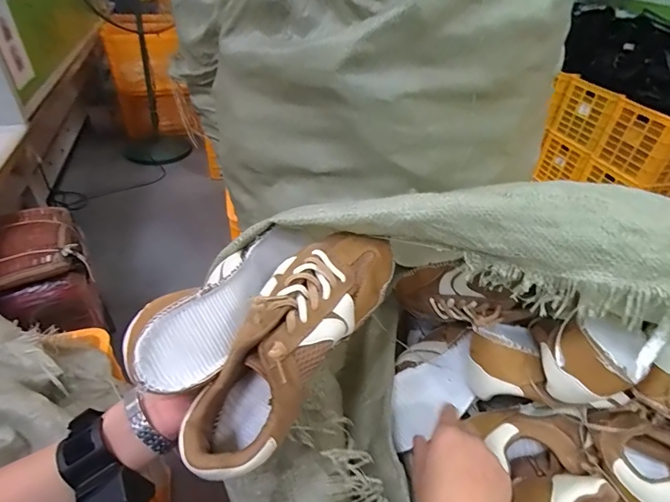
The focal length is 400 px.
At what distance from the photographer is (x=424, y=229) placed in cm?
33.0

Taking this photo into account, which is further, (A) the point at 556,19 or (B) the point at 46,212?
(B) the point at 46,212

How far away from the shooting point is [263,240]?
0.357 meters

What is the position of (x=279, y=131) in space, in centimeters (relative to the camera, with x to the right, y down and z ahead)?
(-7.8, -16.8, 55.7)

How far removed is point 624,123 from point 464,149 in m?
2.419

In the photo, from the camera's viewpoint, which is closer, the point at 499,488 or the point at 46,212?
the point at 499,488

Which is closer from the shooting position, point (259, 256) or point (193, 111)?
point (259, 256)

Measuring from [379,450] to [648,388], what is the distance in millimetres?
248

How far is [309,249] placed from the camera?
12.92 inches

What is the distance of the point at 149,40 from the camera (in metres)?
2.225

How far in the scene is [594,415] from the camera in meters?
0.382

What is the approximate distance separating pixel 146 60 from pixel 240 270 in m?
2.579

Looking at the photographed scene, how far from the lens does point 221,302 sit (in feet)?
1.023

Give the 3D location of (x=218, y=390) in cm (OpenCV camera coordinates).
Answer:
(-8.3, 9.9, 28.3)

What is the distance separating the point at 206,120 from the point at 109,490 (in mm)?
1101

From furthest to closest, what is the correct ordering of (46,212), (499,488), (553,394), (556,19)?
(46,212), (556,19), (553,394), (499,488)

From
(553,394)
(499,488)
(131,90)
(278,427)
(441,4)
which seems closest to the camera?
(278,427)

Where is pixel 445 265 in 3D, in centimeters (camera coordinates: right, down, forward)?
(12.8, 1.7, 45.8)

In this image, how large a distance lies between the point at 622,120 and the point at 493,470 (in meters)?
2.728

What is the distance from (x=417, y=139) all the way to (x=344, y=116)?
101 millimetres

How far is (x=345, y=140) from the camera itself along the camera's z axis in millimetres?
510

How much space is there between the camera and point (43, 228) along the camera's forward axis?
1163 mm

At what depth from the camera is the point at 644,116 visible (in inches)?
87.57
